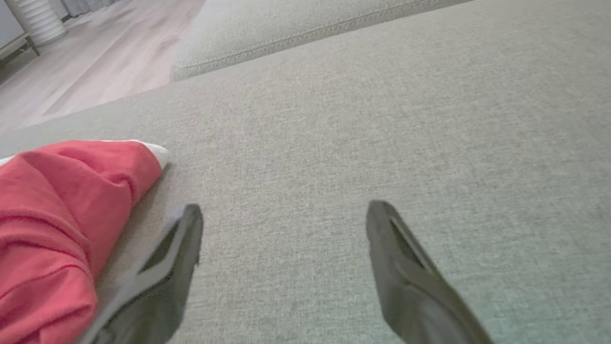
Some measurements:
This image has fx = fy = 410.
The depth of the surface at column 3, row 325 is 5.8 inches.
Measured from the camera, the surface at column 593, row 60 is 9.4 inches away.
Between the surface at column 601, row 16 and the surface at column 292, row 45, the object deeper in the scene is the surface at column 292, row 45.
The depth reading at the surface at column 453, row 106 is 9.2 inches.
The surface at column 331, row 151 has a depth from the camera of 9.0 inches.
